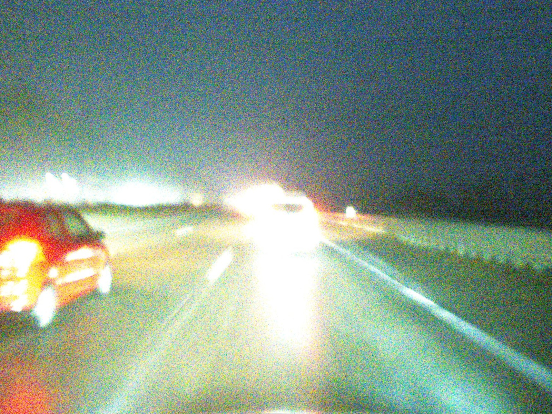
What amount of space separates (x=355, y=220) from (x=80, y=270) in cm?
3442

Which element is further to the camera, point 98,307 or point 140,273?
point 140,273

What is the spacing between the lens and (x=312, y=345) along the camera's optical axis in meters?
6.33

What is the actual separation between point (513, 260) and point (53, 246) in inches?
461

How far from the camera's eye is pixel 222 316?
783 centimetres

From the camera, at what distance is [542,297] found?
10131 millimetres

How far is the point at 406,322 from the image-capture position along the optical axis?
25.1 ft

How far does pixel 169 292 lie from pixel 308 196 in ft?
23.4

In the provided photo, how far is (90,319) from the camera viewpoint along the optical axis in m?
7.46

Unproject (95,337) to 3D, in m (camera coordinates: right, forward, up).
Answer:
(-2.11, 6.48, -1.45)

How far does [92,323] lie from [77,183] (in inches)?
2409

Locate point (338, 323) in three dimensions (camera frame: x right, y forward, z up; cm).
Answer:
(85, 761, -152)

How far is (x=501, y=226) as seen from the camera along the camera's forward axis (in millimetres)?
14721

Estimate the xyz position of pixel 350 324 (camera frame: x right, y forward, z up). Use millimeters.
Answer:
(986, 7395, -1486)

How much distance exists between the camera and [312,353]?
19.8ft

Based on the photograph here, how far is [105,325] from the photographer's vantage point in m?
7.16

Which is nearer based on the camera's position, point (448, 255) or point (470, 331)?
point (470, 331)

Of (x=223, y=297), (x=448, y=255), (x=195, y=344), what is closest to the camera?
(x=195, y=344)

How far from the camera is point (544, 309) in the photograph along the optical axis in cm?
886

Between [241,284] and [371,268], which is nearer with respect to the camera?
[241,284]

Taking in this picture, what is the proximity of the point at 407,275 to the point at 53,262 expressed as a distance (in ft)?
27.4

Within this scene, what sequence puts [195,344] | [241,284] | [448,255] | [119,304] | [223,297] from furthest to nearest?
1. [448,255]
2. [241,284]
3. [223,297]
4. [119,304]
5. [195,344]

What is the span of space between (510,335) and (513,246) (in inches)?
294
